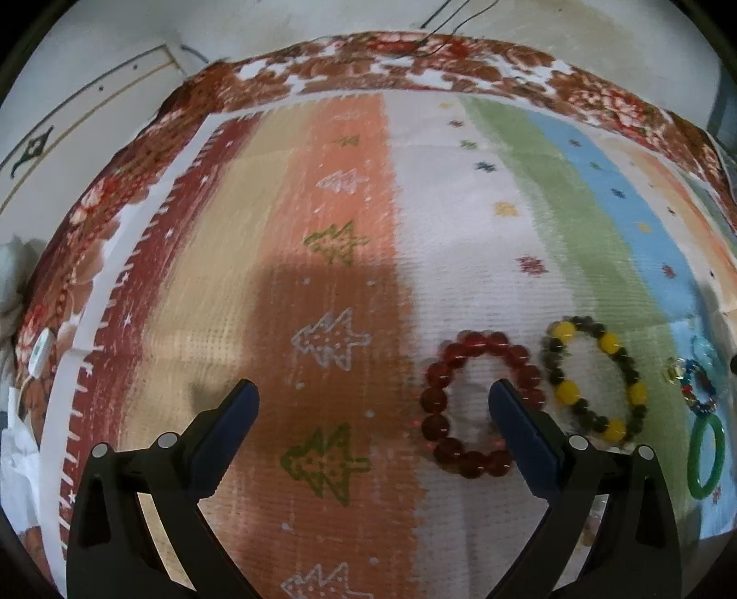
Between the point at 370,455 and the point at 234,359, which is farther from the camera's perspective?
the point at 234,359

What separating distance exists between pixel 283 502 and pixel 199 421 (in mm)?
66

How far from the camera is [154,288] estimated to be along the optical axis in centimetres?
17.7

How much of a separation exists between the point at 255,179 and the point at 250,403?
227mm

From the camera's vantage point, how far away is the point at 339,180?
8.87 inches

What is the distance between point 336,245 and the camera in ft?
0.611

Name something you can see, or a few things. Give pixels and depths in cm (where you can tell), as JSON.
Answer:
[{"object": "yellow-and-dark bead bracelet", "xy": [594, 372]}, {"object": "multicolour bead bracelet", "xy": [697, 386]}, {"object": "green bangle", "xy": [704, 456]}, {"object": "red bead bracelet", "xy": [434, 400]}, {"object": "pale wall", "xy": [93, 69]}, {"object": "floral blanket", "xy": [414, 65], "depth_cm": 44.6}]

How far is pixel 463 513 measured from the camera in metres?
0.099

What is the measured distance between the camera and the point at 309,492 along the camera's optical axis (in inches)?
4.23

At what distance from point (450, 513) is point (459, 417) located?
48 millimetres

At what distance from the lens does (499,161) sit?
9.54 inches

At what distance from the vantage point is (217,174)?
0.850 feet

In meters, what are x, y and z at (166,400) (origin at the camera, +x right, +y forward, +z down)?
(-0.125, 0.130, 0.058)

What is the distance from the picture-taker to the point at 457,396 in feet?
0.431

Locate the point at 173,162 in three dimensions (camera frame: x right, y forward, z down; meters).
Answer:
(-0.294, 0.300, -0.207)

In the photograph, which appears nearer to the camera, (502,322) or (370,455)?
(370,455)

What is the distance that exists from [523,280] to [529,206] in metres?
0.087

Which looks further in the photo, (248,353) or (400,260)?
(400,260)
